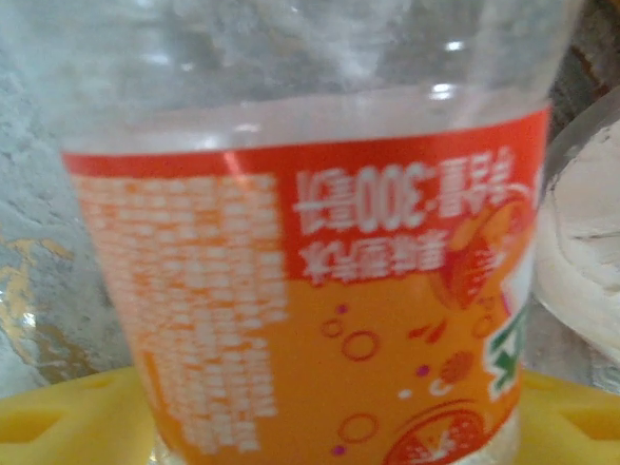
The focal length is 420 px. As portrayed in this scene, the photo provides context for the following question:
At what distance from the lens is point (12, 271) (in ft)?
0.26

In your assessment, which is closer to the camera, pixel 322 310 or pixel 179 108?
pixel 322 310

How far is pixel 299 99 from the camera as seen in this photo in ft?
0.28

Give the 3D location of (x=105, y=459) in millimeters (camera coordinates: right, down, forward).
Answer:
(-35, 39, 70)

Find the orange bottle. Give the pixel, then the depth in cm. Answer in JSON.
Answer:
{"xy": [312, 324], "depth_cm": 5.2}

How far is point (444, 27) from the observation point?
89mm

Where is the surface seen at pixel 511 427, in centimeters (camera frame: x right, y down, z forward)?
(3.3, 3.2, 6.7)

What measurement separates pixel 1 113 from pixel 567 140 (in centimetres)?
11.6

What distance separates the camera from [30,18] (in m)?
0.07

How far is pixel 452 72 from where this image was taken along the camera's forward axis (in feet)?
0.30

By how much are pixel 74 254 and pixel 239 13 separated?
0.06m

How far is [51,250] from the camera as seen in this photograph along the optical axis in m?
0.08

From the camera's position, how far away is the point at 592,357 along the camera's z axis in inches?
4.64

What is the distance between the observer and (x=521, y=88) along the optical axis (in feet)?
0.31

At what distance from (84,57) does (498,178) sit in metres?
0.07

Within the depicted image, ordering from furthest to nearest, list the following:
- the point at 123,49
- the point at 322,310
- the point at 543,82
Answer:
1. the point at 543,82
2. the point at 123,49
3. the point at 322,310

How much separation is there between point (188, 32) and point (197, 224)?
0.159ft

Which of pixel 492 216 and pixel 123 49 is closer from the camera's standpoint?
pixel 492 216
